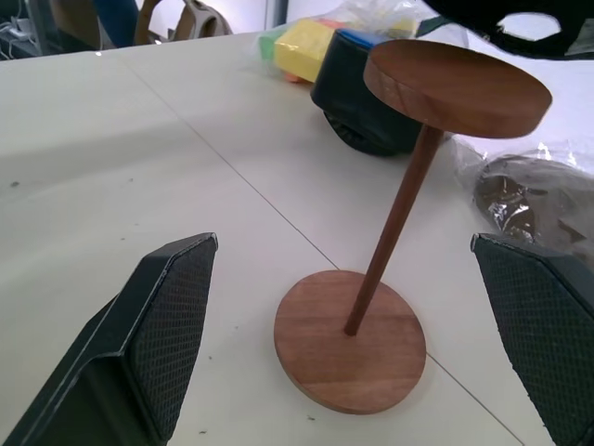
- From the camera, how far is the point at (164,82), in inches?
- 24.9 in.
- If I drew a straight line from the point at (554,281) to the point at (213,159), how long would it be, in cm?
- 48.0 cm.
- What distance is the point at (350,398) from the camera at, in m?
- 0.299 m.
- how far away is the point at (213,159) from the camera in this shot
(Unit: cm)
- 51.1 cm.
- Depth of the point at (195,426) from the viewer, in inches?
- 10.7 in.
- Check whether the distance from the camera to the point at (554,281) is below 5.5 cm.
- No.
